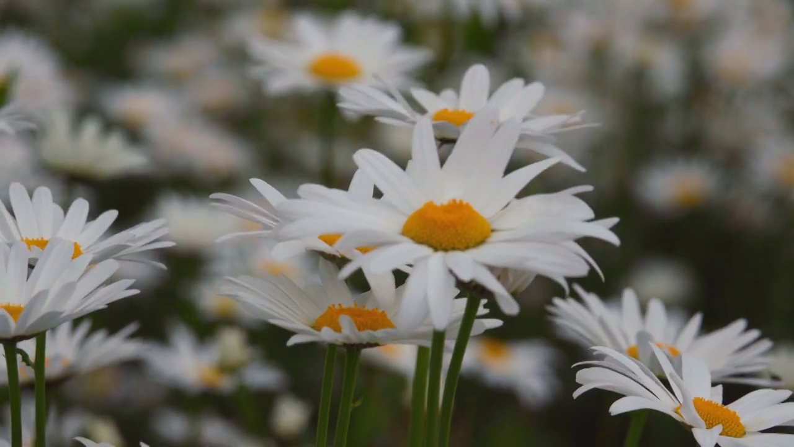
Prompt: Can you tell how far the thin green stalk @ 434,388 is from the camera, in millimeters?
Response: about 313 mm

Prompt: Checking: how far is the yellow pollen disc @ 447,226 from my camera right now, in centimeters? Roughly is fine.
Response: about 31 cm

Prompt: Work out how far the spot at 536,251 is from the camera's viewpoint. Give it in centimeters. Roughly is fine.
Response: about 29 cm

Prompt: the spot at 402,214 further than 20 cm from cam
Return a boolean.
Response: true

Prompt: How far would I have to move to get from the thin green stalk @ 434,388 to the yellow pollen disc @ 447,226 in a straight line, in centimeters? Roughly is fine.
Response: about 4 cm

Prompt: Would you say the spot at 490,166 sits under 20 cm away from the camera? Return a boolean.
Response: false

